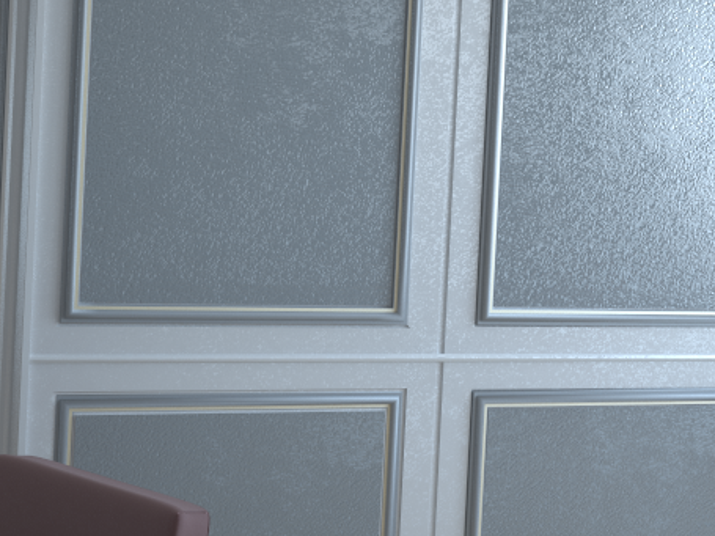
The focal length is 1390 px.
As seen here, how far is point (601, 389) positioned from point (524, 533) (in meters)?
0.40

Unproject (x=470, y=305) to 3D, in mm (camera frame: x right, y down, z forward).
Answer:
(270, 89, 3384)

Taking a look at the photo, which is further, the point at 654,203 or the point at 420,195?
the point at 654,203

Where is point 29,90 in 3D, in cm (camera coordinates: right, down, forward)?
(-71, -38, 297)

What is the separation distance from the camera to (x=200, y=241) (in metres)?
3.13

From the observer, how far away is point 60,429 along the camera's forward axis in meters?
3.06

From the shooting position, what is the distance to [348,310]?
3.27m

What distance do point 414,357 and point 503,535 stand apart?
1.67 feet

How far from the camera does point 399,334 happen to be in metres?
3.33

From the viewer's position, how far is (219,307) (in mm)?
3157

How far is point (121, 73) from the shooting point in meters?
3.03

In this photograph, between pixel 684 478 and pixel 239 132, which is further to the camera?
pixel 684 478

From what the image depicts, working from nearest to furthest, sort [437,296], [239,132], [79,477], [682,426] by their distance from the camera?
1. [79,477]
2. [239,132]
3. [437,296]
4. [682,426]

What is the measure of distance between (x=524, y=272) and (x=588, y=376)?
1.05 ft

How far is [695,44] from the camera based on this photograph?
11.6 feet

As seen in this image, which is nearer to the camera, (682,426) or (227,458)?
(227,458)

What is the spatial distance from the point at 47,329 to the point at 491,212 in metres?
1.08

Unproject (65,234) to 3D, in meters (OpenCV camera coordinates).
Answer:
(-0.64, -0.07, 3.02)

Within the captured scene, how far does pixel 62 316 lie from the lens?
3032 mm

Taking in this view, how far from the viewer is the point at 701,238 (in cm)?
360

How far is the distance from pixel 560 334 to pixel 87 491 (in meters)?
1.64

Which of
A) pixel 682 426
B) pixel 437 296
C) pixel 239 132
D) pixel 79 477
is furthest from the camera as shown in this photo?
pixel 682 426

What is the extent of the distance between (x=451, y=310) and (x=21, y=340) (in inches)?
40.2
